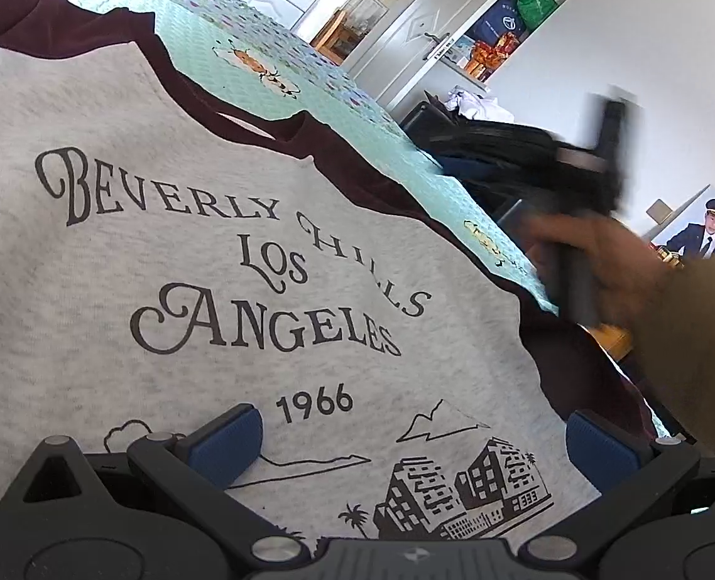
closer: point (692, 66) or point (476, 91) ... point (692, 66)
closer: point (688, 167) or point (701, 263) ... point (701, 263)
closer: point (567, 324) or point (709, 201) ... point (567, 324)
depth of point (414, 27) ... 2.65m
